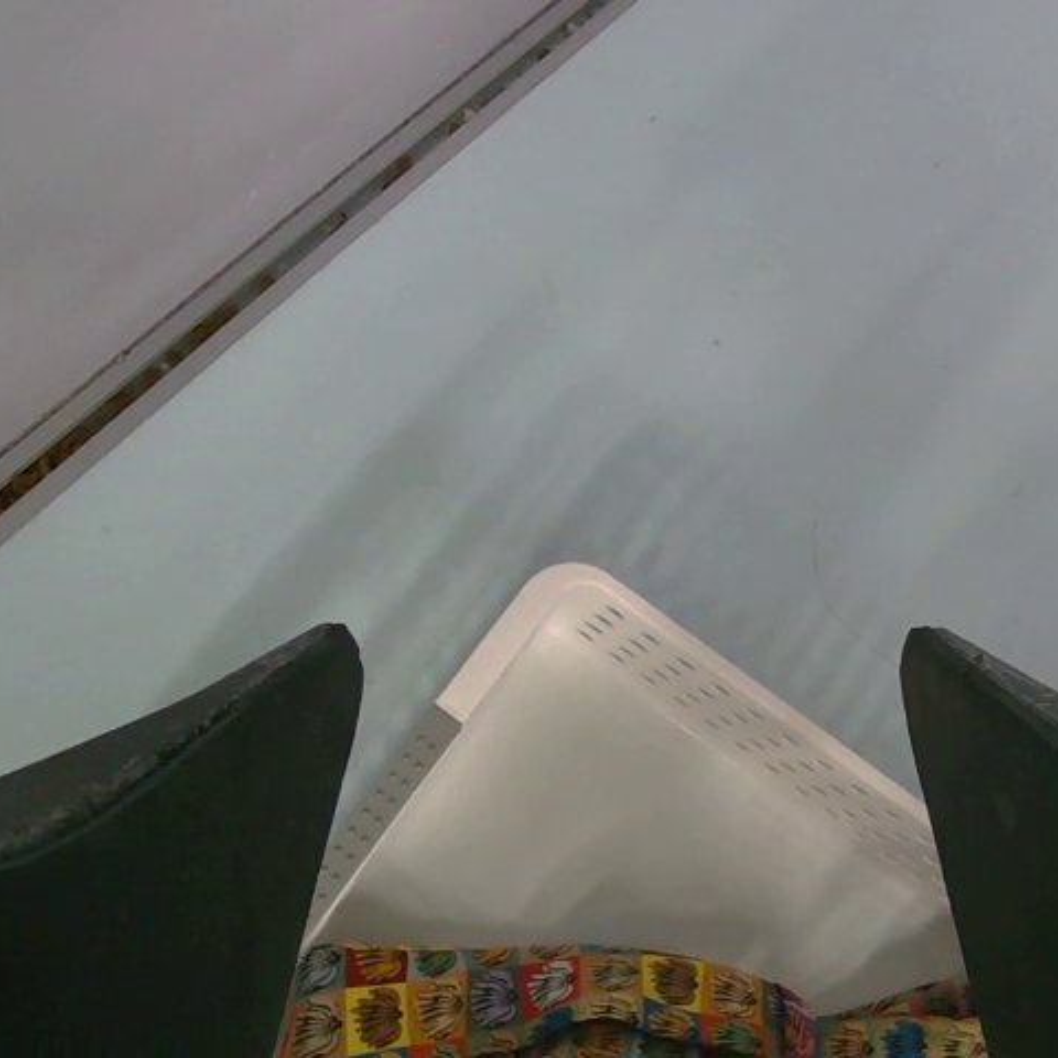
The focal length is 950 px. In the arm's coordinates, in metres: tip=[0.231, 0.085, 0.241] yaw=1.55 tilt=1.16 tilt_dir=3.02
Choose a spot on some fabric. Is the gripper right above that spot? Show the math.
Fabric: at (393, 1001)
Where the gripper would land: (493, 728)
Error right in the image ~ -0.032 m
Error up in the image ~ -0.092 m
Image right, in the arm's axes = (cos(yaw), sin(yaw)) = (cos(1.55), sin(1.55)) = (0.021, 1.000)
Image up, in the arm's axes = (-sin(yaw), cos(yaw)) = (-1.000, 0.021)
Move = error right * image right + error up * image up = -0.032 * (0.021, 1.000) + (-0.092) * (-1.000, 0.021) = (0.091, -0.034) m
Goal = tip + move = (0.231, 0.085) + (0.091, -0.034) = (0.322, 0.051) m
Length of the move = sqrt(0.091**2 + (-0.034)**2) = 0.097 m
Lined up (within 0.02 m)? 0.097 >= 0.02, so no
